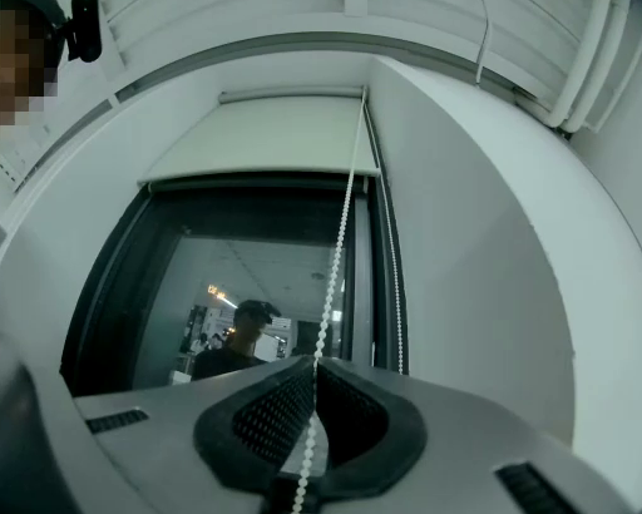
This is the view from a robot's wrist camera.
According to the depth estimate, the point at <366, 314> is 339 mm from the camera.
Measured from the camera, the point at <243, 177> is 501 mm away.
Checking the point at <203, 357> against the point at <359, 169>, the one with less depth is the point at <203, 357>.
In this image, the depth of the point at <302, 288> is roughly 392 mm.
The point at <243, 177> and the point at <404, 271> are 486 mm apart.
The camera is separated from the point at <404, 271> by 348 mm.
